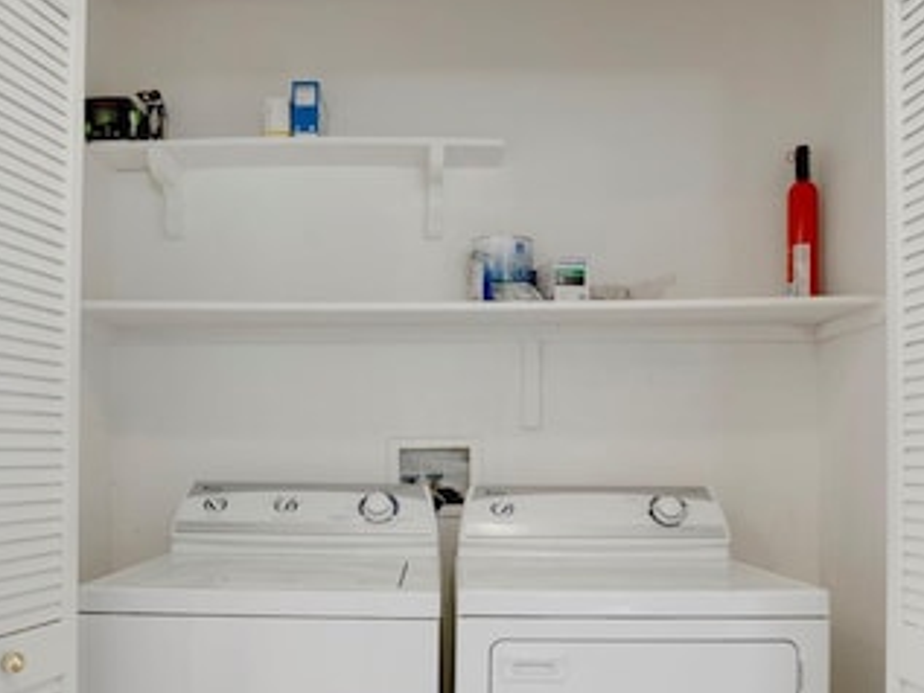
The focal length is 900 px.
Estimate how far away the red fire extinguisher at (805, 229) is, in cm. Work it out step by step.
Opposite edges: (803, 144), (803, 296)
True span ≈ 38.0 cm
Apparent span = 296 - 144 = 152 px
Depth = focal length · true span / apparent span = 900 · 38.0 / 152 = 225.0 cm
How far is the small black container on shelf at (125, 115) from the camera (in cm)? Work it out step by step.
Opposite edges: (83, 116), (167, 114)
True span ≈ 21.5 cm
Apparent span = √((167 - 83)² + (116 - 114)²) = 84 px
Depth = focal length · true span / apparent span = 900 · 21.5 / 84 = 230.4 cm
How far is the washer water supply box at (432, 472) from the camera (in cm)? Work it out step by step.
Opposite edges: (396, 474), (471, 474)
True span ≈ 20.2 cm
Apparent span = 471 - 396 = 75 px
Depth = focal length · true span / apparent span = 900 · 20.2 / 75 = 242.4 cm
